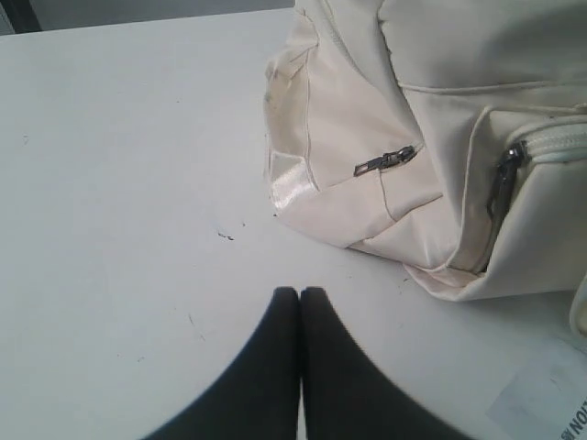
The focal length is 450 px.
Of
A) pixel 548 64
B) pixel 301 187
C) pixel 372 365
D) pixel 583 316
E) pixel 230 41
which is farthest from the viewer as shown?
pixel 230 41

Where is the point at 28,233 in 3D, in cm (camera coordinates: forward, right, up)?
(33.2, -19.1, -2.4)

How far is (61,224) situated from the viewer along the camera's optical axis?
1.106ft

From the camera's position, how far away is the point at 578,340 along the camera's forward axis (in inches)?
9.58

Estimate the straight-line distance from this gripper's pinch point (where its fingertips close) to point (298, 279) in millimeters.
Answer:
167

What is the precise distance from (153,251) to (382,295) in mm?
156

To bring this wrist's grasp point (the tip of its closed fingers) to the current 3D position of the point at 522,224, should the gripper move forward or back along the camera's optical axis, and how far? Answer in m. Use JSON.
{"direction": "forward", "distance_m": 0.070}

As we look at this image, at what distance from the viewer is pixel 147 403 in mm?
230

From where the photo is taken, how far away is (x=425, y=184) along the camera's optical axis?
244 mm

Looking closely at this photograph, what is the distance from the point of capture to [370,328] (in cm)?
25.6

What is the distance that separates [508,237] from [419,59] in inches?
3.38

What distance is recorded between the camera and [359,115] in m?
0.309

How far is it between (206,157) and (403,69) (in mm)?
235

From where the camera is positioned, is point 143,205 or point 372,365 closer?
point 372,365

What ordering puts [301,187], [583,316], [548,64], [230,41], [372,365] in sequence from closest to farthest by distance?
[372,365]
[548,64]
[583,316]
[301,187]
[230,41]

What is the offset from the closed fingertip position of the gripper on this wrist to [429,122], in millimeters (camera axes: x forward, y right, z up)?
(73, 57, 65)

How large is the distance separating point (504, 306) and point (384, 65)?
15.9 centimetres

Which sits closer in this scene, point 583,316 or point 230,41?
point 583,316

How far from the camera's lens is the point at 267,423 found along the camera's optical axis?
6.2cm

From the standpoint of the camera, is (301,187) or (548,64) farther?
(301,187)

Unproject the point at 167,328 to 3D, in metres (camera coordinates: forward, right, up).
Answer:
(0.263, -0.072, -0.075)

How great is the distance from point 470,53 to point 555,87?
3.5 centimetres

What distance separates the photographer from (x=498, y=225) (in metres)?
0.204

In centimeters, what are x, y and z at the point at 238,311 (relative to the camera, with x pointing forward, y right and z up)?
(27.0, -3.2, -6.7)

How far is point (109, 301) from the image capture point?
0.921 feet

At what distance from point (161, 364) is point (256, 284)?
0.071 m

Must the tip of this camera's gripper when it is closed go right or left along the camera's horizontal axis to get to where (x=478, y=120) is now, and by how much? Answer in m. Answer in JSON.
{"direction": "right", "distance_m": 0.072}
